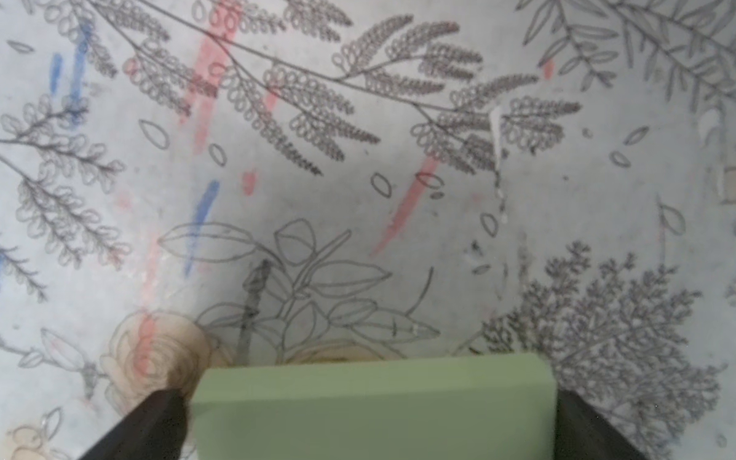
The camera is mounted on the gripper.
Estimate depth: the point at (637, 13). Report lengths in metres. About 0.079 m
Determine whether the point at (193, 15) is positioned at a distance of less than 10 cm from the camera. Yes
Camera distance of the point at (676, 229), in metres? About 0.093 m
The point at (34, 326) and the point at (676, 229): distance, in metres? About 0.144 m
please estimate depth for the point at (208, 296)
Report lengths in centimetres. About 9.4 cm
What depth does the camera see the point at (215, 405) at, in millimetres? About 88 mm
